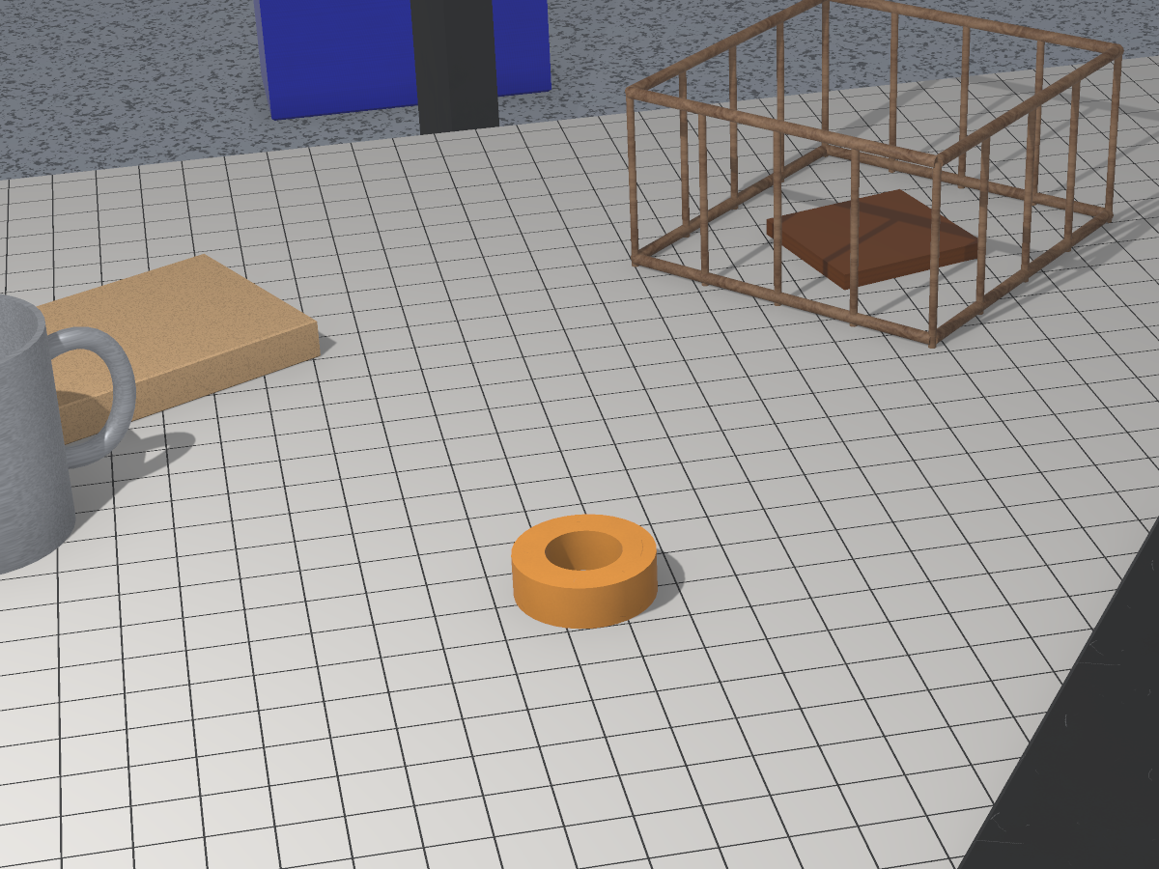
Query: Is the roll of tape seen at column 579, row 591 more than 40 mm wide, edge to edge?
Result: Yep
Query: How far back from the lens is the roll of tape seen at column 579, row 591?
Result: About 992 mm
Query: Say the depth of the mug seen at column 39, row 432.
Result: About 1049 mm
